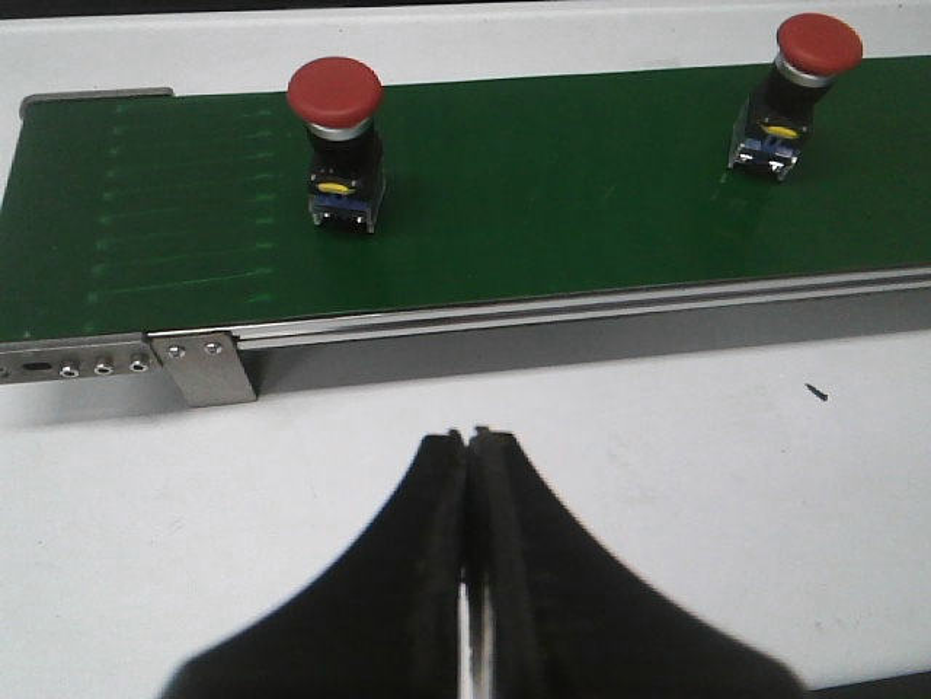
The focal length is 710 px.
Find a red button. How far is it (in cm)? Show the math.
Pixel: (335, 93)
Edge pixels: (288, 92), (381, 92)
Span in the image = 381 − 288 = 93 px
True span ≈ 3.7 cm
Depth = focal length × true span / span in the image = 710 × 3.7 / 93 = 28.2 cm
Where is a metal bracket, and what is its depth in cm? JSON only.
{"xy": [201, 363], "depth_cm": 33.0}
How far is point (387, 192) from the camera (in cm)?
35.8
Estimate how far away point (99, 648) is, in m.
0.309
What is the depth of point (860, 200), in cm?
36.7
